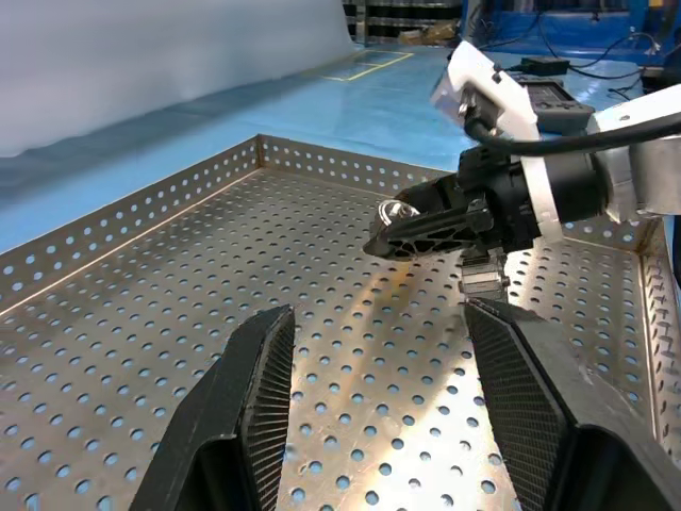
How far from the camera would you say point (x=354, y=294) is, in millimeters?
About 304 mm
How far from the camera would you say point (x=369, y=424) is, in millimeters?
About 217 mm
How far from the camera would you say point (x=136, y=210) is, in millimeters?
About 363 mm
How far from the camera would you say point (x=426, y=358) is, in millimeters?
About 251 mm
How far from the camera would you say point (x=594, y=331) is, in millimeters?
About 267 mm
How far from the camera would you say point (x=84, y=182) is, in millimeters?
About 463 mm
